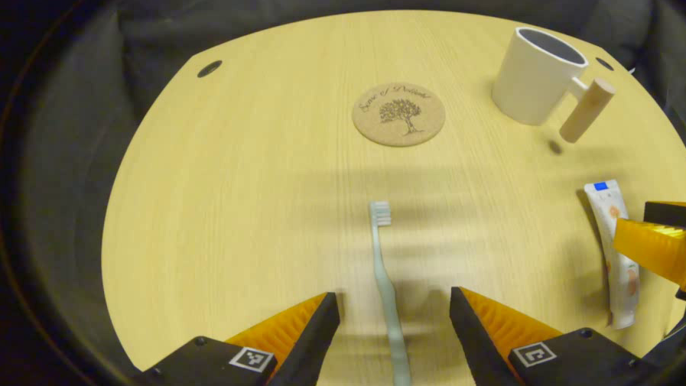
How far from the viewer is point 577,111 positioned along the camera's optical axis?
0.129 metres

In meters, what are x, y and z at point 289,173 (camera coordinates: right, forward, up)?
(-0.047, 0.211, 0.019)

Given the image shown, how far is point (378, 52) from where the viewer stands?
0.282 metres

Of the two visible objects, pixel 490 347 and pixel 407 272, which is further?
pixel 407 272

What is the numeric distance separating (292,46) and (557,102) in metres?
0.386

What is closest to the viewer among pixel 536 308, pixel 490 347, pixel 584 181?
pixel 490 347

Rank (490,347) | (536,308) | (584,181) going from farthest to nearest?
(584,181), (536,308), (490,347)

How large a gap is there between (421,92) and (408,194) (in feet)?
0.445

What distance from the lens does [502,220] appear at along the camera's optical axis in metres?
0.160

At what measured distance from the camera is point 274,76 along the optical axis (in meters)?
0.290

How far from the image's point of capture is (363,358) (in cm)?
13.6

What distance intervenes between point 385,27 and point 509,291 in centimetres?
45.0

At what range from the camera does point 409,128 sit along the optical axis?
21.0cm

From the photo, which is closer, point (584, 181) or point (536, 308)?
point (536, 308)

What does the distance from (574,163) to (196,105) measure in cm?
49.8

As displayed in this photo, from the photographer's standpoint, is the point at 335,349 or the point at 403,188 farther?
the point at 403,188

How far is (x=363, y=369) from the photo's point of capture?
0.431ft

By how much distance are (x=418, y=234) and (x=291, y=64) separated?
0.992ft

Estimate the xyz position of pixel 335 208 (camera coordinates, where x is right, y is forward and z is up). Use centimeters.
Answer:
(-0.6, 18.9, -1.3)

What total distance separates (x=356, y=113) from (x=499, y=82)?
0.158 meters

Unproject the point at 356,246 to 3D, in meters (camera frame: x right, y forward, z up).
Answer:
(0.009, 0.173, -0.044)

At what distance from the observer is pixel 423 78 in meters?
0.246

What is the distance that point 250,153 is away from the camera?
23.1cm
